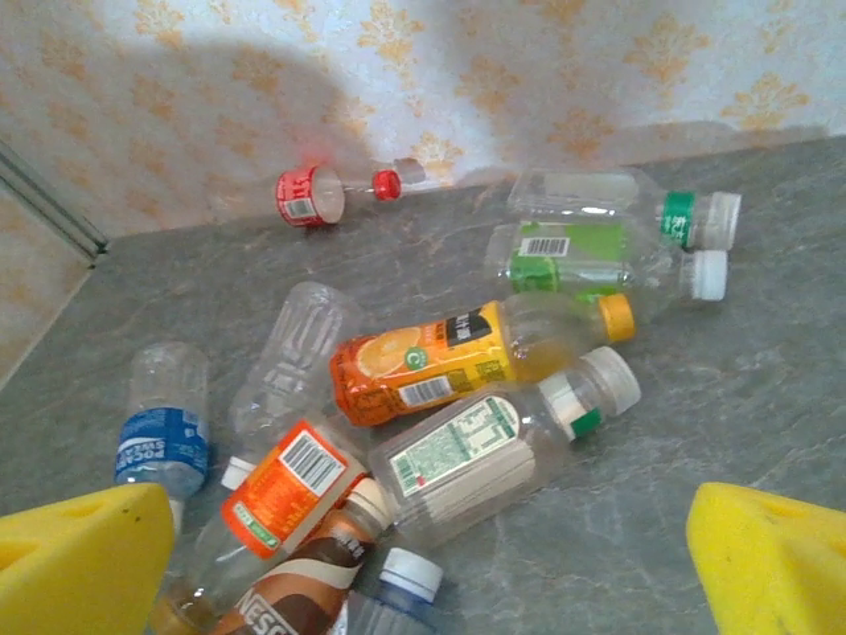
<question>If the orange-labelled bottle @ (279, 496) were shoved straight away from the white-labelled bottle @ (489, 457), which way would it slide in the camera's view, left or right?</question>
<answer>left</answer>
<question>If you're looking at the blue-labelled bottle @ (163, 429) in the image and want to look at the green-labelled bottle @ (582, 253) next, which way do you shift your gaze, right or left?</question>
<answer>right</answer>
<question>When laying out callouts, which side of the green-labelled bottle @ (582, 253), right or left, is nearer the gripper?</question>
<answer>left</answer>
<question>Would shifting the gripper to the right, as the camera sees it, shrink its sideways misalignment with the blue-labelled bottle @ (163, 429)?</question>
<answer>no</answer>
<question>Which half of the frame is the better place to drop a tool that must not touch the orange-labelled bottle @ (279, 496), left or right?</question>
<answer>right</answer>
